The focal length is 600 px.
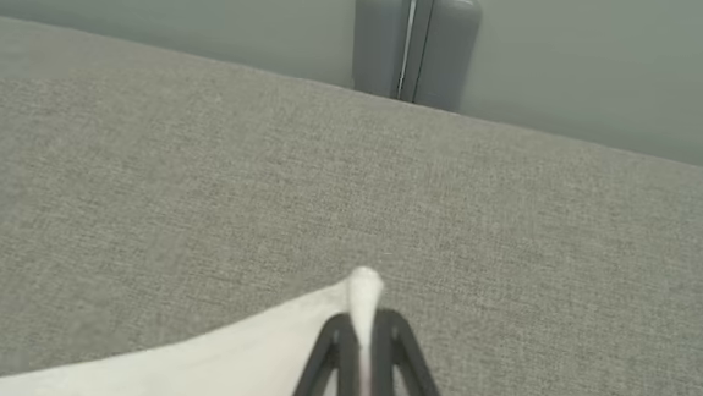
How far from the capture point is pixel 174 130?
0.25 meters

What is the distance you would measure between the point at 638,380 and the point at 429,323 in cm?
7.2

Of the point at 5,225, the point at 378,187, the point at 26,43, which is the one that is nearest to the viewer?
the point at 5,225

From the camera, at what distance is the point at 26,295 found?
190mm

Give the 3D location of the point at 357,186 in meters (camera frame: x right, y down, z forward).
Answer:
(0.002, -0.004, 0.238)

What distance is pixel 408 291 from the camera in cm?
20.7

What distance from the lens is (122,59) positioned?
0.28 meters

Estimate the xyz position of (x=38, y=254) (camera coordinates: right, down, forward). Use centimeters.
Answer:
(-10.6, 1.9, 20.0)

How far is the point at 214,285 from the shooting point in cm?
20.0

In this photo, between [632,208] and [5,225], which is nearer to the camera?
[5,225]

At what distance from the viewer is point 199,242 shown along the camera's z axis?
0.21m

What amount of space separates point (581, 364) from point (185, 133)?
0.17 metres

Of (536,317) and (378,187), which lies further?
(378,187)

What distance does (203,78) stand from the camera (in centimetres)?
27.2

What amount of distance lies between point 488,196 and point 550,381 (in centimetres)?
8.0

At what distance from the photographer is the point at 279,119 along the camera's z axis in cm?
25.8

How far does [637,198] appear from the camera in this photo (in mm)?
252

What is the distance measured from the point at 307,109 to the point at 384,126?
3.4cm

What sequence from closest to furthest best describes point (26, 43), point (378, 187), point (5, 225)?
point (5, 225)
point (378, 187)
point (26, 43)

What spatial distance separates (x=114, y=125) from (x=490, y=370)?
0.17 meters

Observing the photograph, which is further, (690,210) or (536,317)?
(690,210)

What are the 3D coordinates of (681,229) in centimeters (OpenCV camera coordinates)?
(13.2, 1.3, 24.3)

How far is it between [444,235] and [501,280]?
27mm
